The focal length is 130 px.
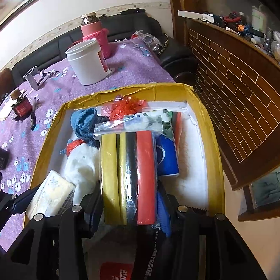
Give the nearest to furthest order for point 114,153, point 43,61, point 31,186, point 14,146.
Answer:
point 114,153 < point 31,186 < point 14,146 < point 43,61

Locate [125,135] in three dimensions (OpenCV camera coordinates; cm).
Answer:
(-1.3, -0.4, 11.9)

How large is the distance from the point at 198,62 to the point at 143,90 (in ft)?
3.135

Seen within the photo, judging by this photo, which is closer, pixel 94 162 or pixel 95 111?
pixel 94 162

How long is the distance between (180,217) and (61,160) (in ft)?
0.663

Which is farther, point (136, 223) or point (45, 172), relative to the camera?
point (45, 172)

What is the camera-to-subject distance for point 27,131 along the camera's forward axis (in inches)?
9.77

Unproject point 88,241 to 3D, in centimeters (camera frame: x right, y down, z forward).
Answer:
(-4.7, 9.6, 9.1)

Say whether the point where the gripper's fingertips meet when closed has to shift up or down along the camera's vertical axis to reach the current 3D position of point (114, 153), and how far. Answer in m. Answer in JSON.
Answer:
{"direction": "up", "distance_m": 0.033}

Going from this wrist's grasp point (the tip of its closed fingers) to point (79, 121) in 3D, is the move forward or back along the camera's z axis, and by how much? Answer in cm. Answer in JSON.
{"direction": "forward", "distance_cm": 4.1}

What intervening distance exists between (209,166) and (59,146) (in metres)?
0.230

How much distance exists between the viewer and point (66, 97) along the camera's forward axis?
28.8cm

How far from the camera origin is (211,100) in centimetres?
83.8

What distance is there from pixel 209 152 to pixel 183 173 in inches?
1.61

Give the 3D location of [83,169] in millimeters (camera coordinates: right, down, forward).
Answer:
(-49, 26, 105)

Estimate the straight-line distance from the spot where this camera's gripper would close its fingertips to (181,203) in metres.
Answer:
0.065

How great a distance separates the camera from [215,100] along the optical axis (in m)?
0.785

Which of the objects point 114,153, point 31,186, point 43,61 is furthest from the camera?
point 43,61

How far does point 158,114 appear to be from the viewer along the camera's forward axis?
0.144 meters

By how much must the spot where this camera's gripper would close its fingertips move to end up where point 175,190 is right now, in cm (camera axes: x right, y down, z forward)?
(5.3, 1.3, 1.7)

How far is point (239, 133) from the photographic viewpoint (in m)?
0.636

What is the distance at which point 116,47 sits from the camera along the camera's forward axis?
0.377 metres

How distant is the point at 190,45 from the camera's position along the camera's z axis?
2.910ft

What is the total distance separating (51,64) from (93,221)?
1645 mm

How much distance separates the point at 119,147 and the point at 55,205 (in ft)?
0.263

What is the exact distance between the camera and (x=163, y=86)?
18.6cm

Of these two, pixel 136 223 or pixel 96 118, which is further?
pixel 96 118
